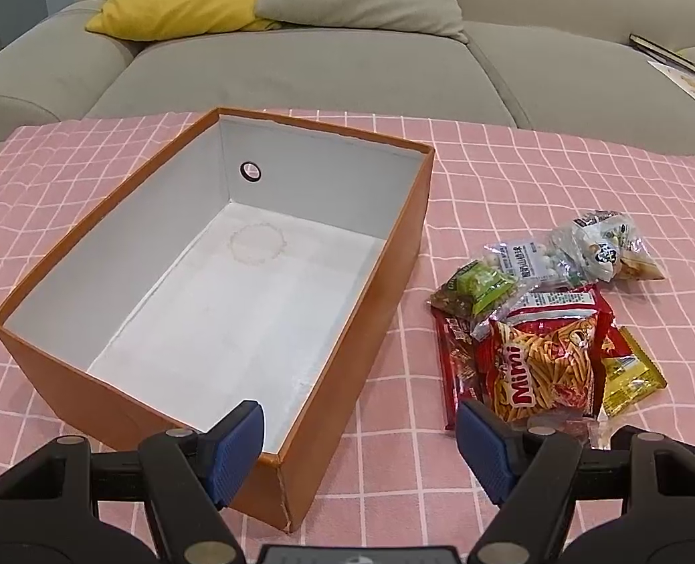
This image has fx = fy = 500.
foreground pick, the yellow packet seen at (631, 379) vs the spot at (617, 3): the yellow packet seen at (631, 379)
the orange box seen at (75, 305) vs the spot at (176, 457) nearer: the spot at (176, 457)
lens-to-beige sofa seen at (356, 66) distance: 80.1 centimeters
shallower of the spot at (475, 265) and the spot at (459, 509): the spot at (459, 509)
